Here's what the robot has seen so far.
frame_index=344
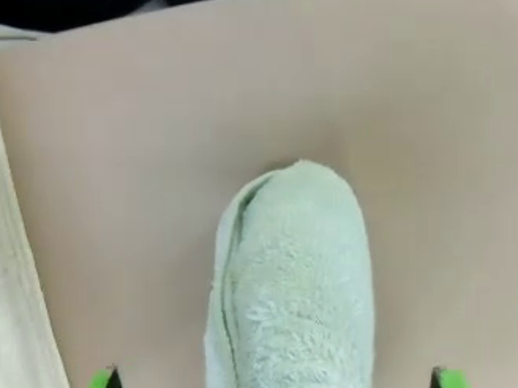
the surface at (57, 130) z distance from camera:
310 millimetres
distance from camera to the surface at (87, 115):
306 millimetres
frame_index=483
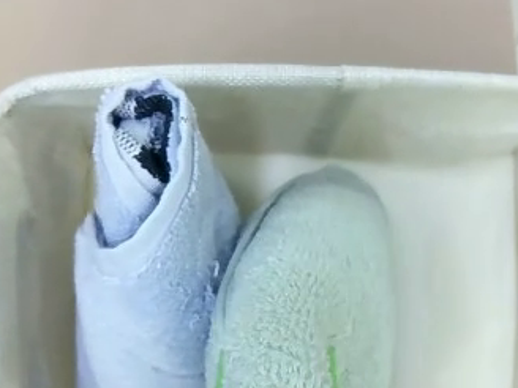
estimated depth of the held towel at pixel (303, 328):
130 millimetres
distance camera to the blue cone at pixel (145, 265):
150 millimetres
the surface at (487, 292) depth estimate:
323 millimetres
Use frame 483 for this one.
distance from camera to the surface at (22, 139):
225 millimetres
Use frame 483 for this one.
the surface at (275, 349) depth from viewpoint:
122 millimetres
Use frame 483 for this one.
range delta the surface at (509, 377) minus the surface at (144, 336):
133 millimetres
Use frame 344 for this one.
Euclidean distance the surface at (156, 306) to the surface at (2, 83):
160 millimetres
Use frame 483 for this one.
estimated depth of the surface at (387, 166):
327 millimetres
